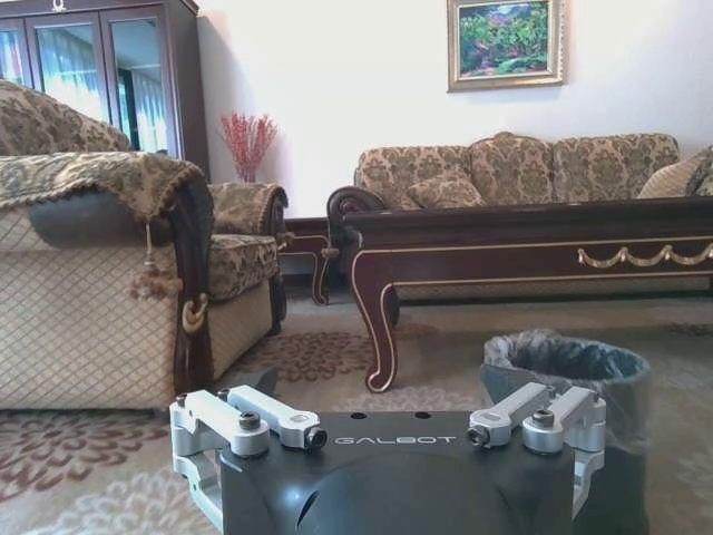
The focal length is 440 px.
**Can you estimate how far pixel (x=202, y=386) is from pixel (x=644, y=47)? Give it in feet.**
11.3 feet

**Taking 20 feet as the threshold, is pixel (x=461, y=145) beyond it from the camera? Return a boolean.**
False

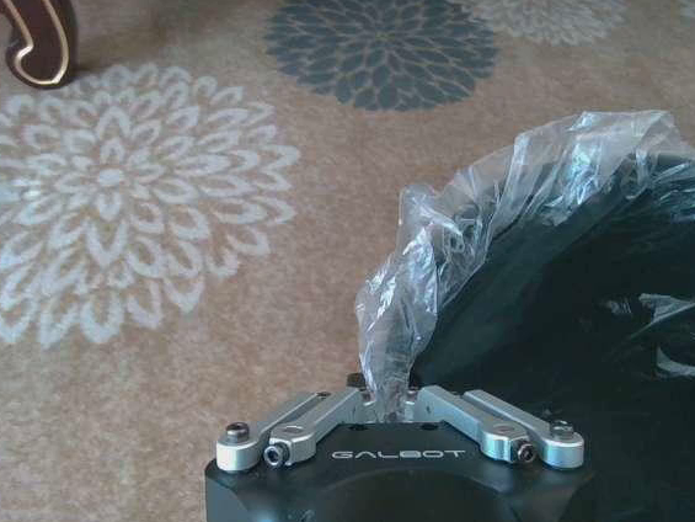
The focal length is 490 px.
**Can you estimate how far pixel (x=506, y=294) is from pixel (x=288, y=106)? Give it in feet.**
1.8 feet

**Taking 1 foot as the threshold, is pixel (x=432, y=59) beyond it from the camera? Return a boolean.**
True

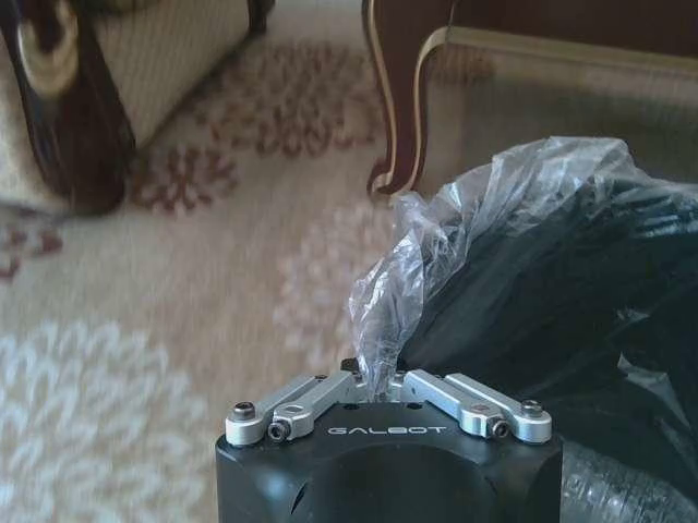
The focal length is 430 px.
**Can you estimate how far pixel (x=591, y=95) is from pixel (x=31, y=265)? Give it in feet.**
4.4 feet

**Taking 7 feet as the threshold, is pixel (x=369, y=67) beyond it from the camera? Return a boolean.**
False

